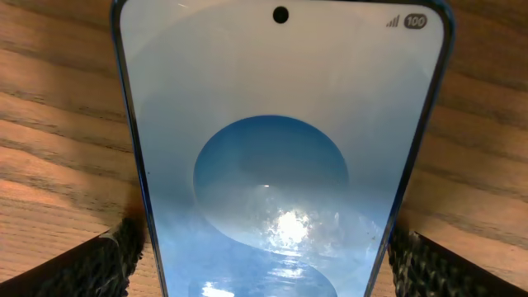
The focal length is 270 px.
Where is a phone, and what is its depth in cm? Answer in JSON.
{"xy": [281, 87], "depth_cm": 6.2}
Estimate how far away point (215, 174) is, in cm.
7.4
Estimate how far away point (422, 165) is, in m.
0.082
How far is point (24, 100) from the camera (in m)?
0.075
